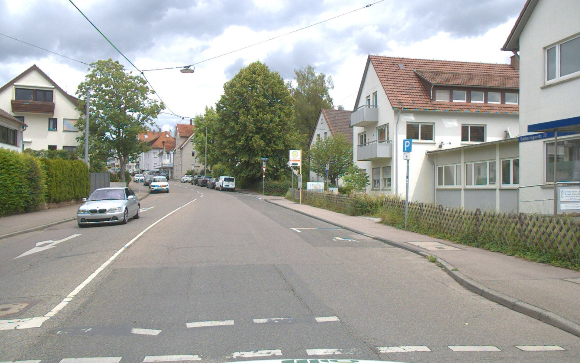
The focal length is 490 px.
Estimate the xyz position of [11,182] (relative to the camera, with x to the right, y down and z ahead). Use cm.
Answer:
(-1169, 16, 2013)

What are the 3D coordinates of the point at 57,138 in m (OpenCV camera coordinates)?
(-24.84, -3.99, 50.97)

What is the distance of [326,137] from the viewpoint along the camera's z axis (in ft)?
199

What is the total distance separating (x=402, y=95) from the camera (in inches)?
1361

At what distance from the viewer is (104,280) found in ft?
25.6

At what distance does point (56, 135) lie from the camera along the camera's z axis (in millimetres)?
50958

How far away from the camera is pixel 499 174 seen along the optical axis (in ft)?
89.2

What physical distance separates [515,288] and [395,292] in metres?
1.72

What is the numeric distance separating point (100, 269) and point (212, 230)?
653cm

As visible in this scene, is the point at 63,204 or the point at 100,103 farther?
the point at 100,103

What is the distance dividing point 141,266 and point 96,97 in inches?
1707

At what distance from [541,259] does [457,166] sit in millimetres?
22637

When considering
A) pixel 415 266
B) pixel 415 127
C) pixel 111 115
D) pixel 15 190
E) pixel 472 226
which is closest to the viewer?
pixel 415 266

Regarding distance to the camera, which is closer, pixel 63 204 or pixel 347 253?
pixel 347 253

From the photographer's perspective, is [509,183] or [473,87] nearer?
[509,183]

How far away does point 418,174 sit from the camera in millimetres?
33831

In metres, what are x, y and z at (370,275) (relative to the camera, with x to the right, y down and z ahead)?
(1.28, 1.57, 8.31)

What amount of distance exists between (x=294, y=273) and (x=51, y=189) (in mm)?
21465

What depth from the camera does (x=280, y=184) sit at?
192ft

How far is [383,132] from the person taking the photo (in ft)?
125

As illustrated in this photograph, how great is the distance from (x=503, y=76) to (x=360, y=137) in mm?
12084

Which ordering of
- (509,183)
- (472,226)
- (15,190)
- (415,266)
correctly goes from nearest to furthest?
(415,266), (472,226), (15,190), (509,183)

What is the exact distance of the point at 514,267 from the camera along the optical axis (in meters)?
8.80
